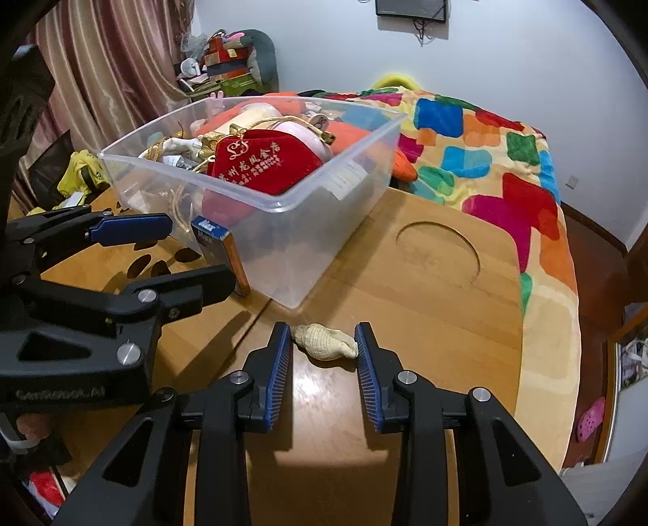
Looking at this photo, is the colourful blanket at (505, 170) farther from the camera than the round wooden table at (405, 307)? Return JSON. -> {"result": true}
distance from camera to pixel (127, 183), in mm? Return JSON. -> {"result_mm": 160}
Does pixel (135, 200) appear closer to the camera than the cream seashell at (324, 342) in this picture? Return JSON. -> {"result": false}
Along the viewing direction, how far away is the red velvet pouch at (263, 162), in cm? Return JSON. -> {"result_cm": 14.3}
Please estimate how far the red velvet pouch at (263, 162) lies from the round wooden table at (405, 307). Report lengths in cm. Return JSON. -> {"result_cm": 12.3}
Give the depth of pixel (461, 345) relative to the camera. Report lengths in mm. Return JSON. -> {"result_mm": 121}
